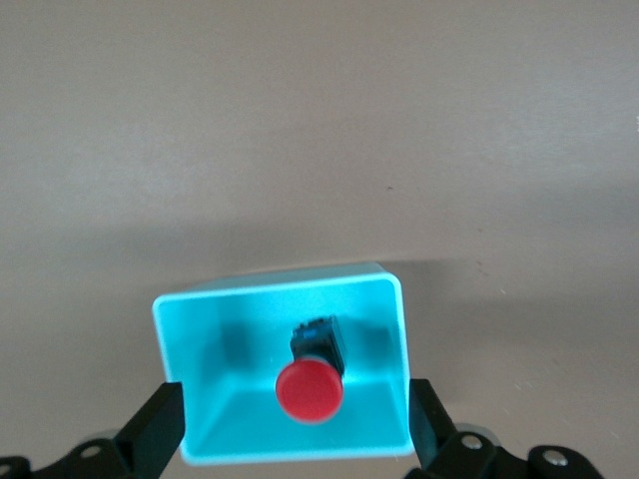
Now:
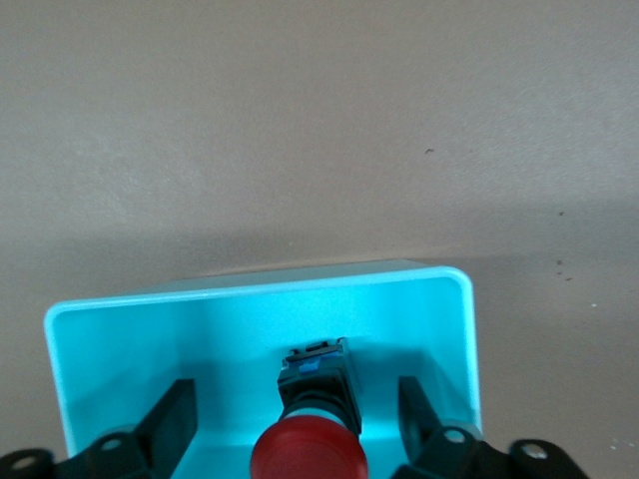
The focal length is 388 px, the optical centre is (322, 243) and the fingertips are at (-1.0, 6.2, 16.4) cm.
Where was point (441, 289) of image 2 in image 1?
[386, 287]
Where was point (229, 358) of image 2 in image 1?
[257, 330]
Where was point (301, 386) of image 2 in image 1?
[304, 346]
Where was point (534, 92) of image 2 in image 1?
[460, 148]
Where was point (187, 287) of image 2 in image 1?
[236, 285]
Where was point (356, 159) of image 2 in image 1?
[340, 194]
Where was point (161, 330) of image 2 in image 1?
[214, 312]
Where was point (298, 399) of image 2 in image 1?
[302, 354]
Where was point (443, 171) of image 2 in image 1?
[400, 202]
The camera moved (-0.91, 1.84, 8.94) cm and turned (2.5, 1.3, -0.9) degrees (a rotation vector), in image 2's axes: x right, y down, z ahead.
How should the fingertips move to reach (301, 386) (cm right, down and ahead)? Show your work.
Same point in image 1: (304, 346)
Lens distortion: small
With the camera's turn undone = (304, 346) rotated by (-2.5, -1.3, 0.9) degrees = (293, 364)
Shift in y = 364 − 386 = -22 px
Pixels from centre = 364 − 243 = 121 px
Depth = (focal length × move down − pixels from centre × move ahead) ÷ shift = (388 × 1.84 − 121 × 8.94) ÷ (-22) = (713.92 − 1081.74) ÷ (-22) = -367.82 ÷ (-22) = 16.7 cm
Right of the camera = (x − centre x) × depth ÷ focal length = (301 − 322) × 16.7 ÷ 388 = -0.9 cm
Down from the camera = (y − centre y) × depth ÷ focal length = (386 − 243) × 16.7 ÷ 388 = 6.2 cm
Offset = (right, down, depth) − fingertips = (-0.9, 6.2, 16.7) − (-1.0, 6.2, 16.4) = (0.1, 0.0, 0.3) cm
Between the fingers? yes
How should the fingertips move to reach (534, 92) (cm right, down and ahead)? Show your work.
Same point in image 1: (460, 148)
Lens distortion: small
With the camera's turn undone = (460, 148) rotated by (-2.5, -1.3, 0.9) degrees = (450, 168)
Shift in x = 450 − 534 = -84 px
Pixels from centre = 450 − 322 = 128 px
Depth = (focal length × move right − pixels from centre × move ahead) ÷ shift = (388 × (-0.91) − 128 × 8.94) ÷ (-84) = (-353.08 − 1144.32) ÷ (-84) = -1497.4 ÷ (-84) = 17.8 cm
Right of the camera ≈ 9.9 cm
Down from the camera ≈ -7.0 cm
Offset = (right, down, depth) − fingertips = (9.9, -7.0, 17.8) − (-1.0, 6.2, 16.4) = (10.9, -13.2, 1.4) cm
Between the fingers? no
